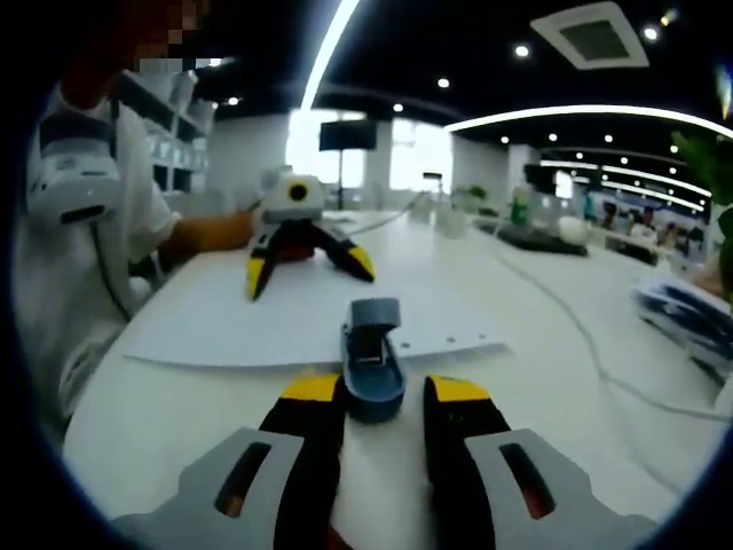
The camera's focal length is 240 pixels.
point (x=464, y=230) or point (x=401, y=430) farther away	Point (x=464, y=230).
spatial distance point (x=511, y=379) to point (x=310, y=314)	16 cm.
distance between point (x=401, y=430) and point (x=464, y=230)	58 cm.
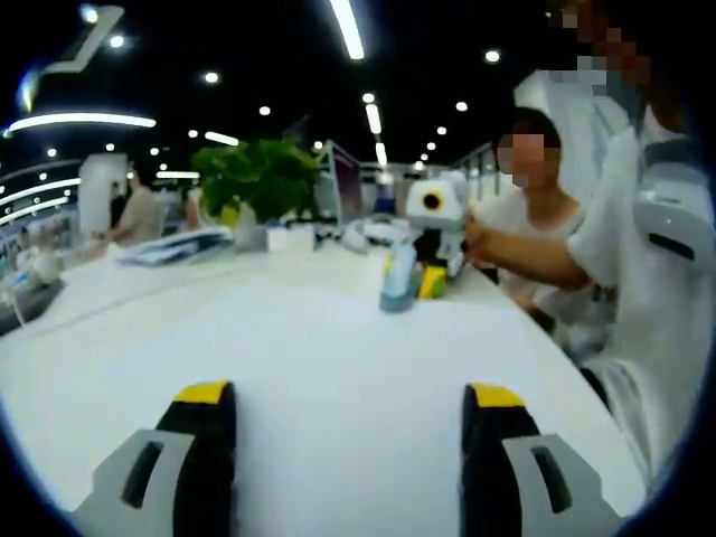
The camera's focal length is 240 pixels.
point (x=246, y=292) or point (x=313, y=178) farther away	Point (x=313, y=178).
spatial distance point (x=241, y=467) to point (x=313, y=178)	59 cm.
distance between point (x=271, y=341) and point (x=454, y=383)	13 cm.
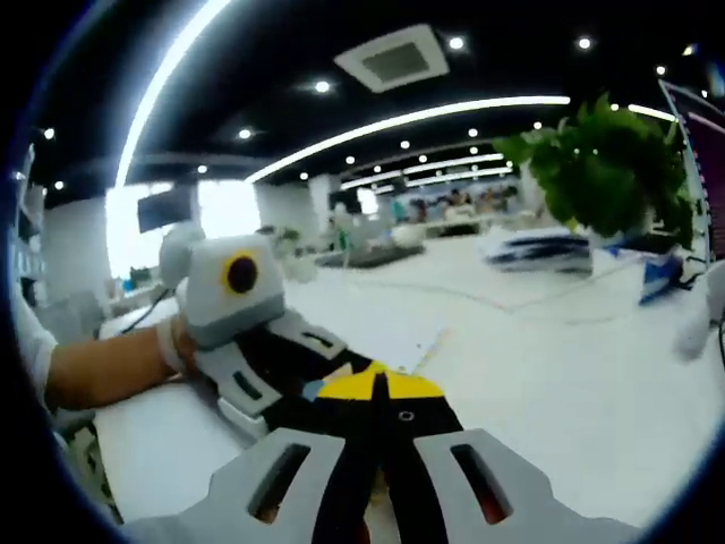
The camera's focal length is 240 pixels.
point (x=402, y=171) or point (x=310, y=143) farther away	Point (x=402, y=171).
spatial distance point (x=310, y=143) to point (x=488, y=172)	393 cm.
distance between point (x=216, y=127) and point (x=218, y=224)	202 cm.
